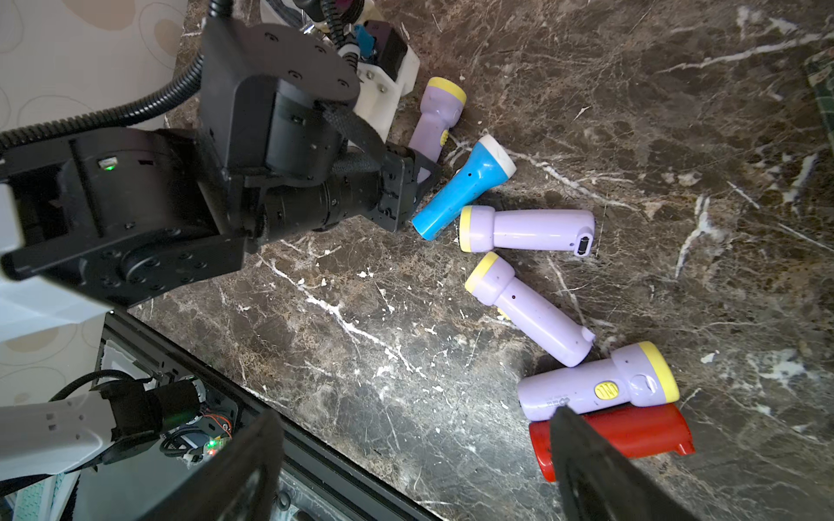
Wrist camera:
alignment move for the blue flashlight located at x=488, y=169? In mm, please. No need to be exact. Use signs: + is left and up.
(-68, 34)
Would you say the lilac flashlight located at x=493, y=285 is less than 100 mm from the gripper's fingertips? True or false?
false
Compute the depth of the blue flashlight located at x=488, y=169 in camera coordinates. In mm, please. No need to be exact.
284
